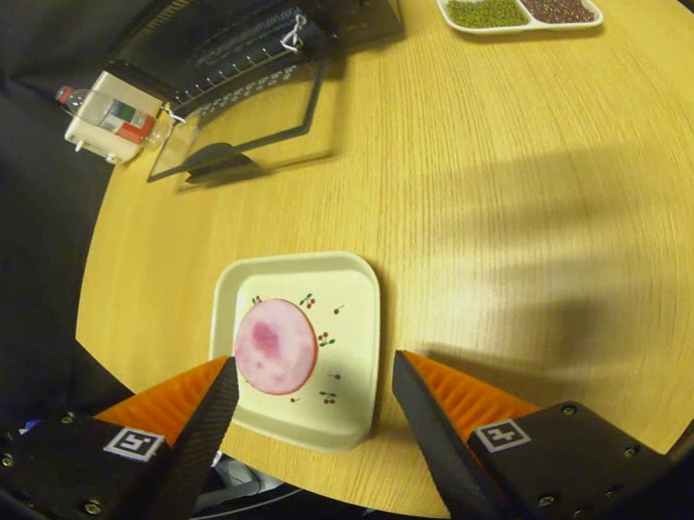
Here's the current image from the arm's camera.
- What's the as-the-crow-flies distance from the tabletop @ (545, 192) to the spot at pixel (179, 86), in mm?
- About 452 millimetres.
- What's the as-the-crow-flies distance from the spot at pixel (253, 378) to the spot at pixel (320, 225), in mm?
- About 140 millimetres.
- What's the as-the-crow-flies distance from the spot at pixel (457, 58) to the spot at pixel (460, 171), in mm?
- About 123 millimetres.
